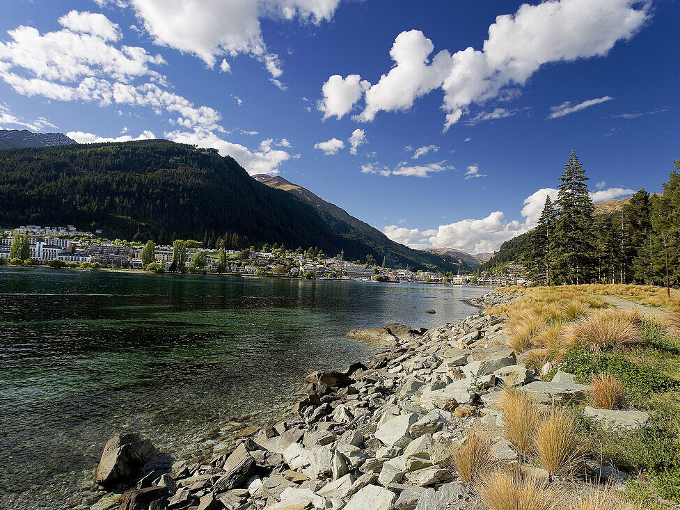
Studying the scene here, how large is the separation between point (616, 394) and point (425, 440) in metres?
3.48

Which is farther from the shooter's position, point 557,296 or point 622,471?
point 557,296

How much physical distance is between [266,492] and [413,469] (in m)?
2.71

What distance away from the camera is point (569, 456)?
13.4ft

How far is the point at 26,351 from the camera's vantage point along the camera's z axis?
598 inches

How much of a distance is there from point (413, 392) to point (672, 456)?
254 inches

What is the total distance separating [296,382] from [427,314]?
3311cm

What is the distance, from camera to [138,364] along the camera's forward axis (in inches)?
569

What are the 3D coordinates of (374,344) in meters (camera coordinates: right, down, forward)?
(2.39, 6.39, 22.65)

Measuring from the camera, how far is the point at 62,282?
184 ft

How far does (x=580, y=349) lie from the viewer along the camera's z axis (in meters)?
8.38

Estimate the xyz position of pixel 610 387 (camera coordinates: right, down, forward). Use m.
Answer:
(4.74, 2.34, 5.81)

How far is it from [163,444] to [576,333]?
1159cm

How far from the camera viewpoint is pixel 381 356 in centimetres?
1806

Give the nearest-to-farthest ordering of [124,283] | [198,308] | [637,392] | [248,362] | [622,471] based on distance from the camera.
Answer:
[622,471] < [637,392] < [248,362] < [198,308] < [124,283]

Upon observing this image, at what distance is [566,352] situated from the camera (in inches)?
336

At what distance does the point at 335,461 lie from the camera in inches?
214

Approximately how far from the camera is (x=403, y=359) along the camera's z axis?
16537 millimetres

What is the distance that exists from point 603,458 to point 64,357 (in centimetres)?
1955

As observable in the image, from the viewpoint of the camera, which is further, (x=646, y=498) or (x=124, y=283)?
(x=124, y=283)

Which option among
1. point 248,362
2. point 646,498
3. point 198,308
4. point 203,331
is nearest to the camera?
point 646,498

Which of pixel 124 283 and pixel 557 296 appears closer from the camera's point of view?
pixel 557 296

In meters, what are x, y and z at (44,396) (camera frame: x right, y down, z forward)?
(-10.01, 4.83, 10.41)
